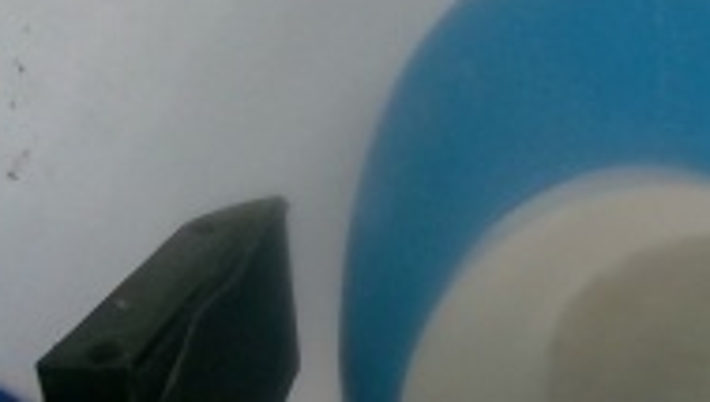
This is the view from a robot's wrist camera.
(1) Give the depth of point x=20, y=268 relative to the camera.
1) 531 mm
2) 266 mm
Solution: 2
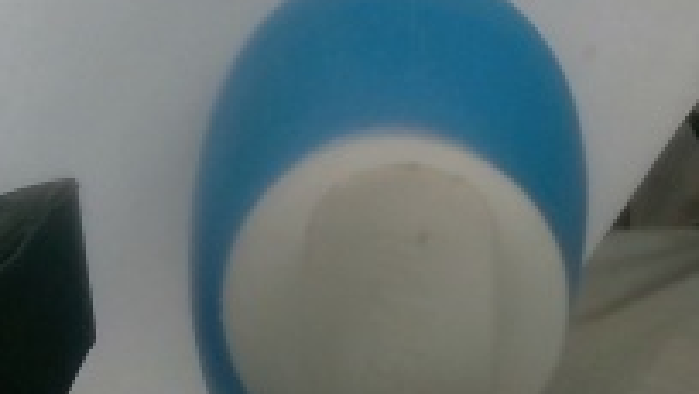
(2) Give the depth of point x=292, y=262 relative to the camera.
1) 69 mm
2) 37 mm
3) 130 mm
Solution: 1
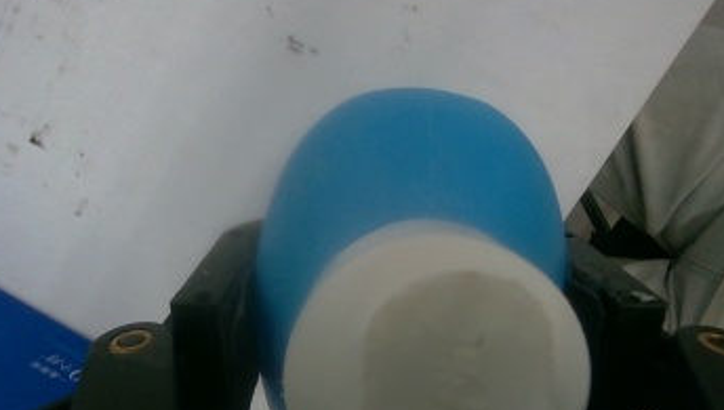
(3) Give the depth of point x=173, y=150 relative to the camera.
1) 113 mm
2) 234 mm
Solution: 2
